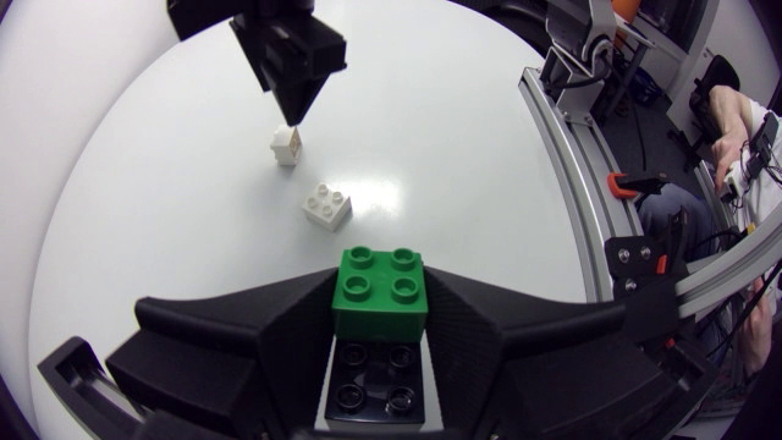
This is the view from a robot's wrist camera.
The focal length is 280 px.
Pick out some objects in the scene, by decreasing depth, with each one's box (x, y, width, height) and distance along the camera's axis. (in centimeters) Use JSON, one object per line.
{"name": "white toy brick", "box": [270, 125, 32, 41], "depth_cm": 25.7}
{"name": "white toy brick", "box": [302, 183, 49, 48], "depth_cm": 23.3}

